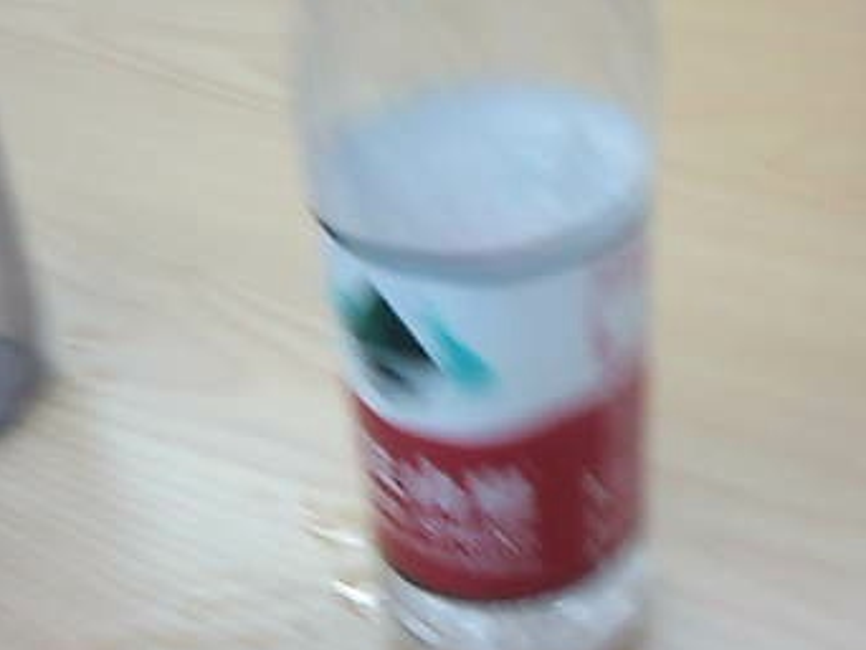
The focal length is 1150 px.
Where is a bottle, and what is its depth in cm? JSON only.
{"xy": [477, 29], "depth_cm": 17.6}
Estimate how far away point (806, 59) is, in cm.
51.9
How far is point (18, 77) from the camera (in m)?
0.562
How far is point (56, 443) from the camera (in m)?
0.348
